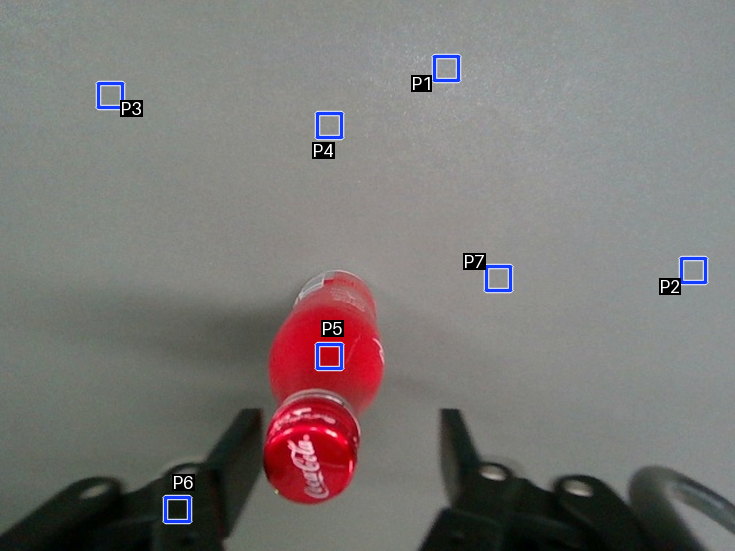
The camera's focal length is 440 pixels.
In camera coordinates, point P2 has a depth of 31 cm.
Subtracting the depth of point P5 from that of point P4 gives 12 cm.
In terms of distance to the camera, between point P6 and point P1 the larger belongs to point P1.
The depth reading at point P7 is 30 cm.
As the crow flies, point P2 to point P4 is 27 cm.
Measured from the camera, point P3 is 27 cm away.
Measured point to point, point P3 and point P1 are 21 cm apart.
